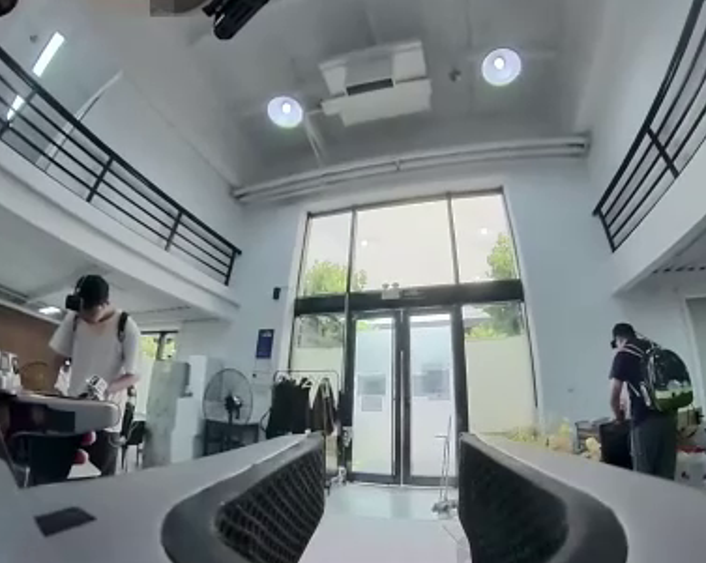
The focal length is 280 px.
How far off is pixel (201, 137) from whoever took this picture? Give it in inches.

163.5 in

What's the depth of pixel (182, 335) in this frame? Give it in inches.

184.8 in

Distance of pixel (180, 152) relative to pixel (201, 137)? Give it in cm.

45.8 cm

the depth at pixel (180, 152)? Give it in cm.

392.0 cm

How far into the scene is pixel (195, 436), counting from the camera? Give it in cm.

337.7 cm

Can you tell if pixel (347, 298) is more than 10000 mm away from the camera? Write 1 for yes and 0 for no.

0

